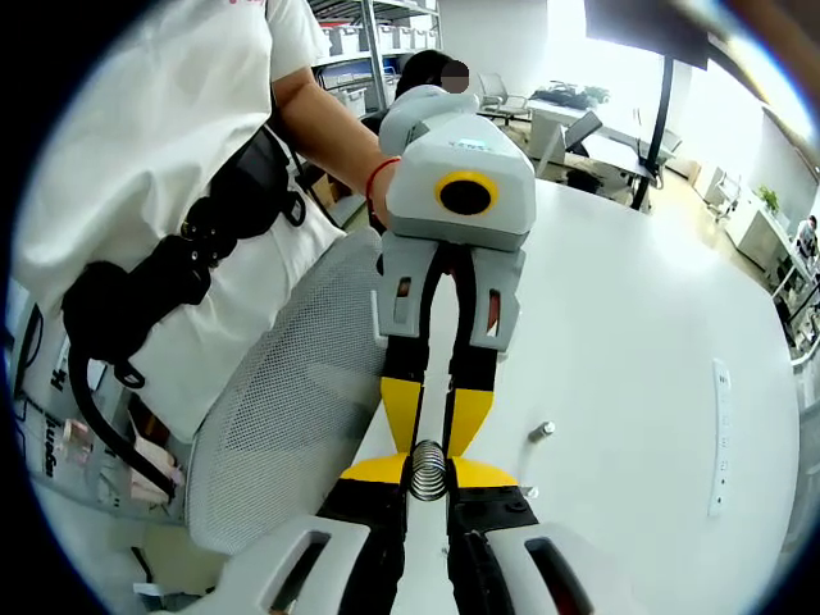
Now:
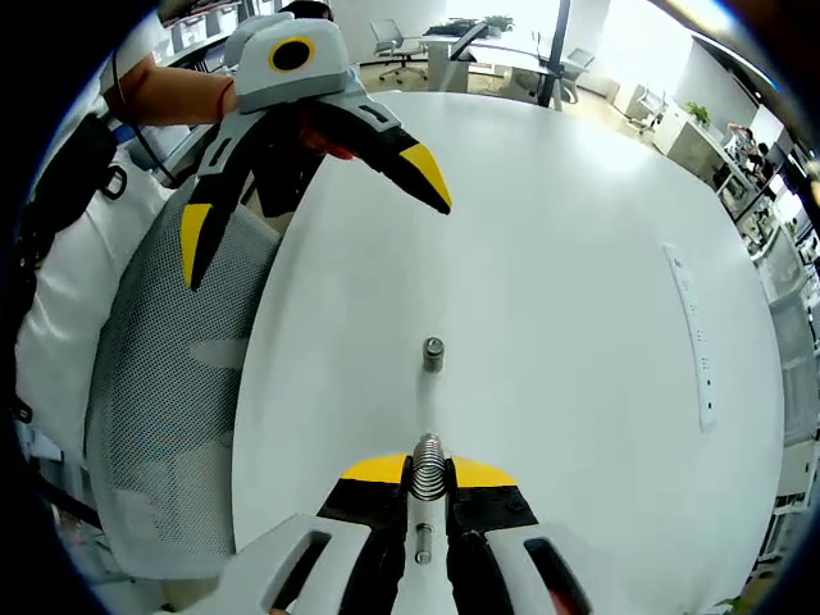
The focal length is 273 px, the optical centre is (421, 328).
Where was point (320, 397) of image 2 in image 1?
hidden
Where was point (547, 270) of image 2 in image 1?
[619, 371]
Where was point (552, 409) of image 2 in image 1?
[602, 473]
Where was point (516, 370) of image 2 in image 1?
[585, 442]
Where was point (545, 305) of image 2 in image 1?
[612, 398]
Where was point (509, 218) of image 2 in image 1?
[599, 323]
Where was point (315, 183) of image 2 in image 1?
hidden
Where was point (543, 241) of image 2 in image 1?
[620, 347]
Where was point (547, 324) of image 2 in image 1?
[611, 412]
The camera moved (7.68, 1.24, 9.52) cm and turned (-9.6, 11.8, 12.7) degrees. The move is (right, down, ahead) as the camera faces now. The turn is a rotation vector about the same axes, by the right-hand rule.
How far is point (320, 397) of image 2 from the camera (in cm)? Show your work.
Same point in image 1: hidden, so can't triangulate
Depth ≈ 22.8 cm
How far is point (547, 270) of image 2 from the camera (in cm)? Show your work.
Same point in image 1: (619, 371)
Lens distortion: too large to triangulate
Depth ≈ 27.4 cm
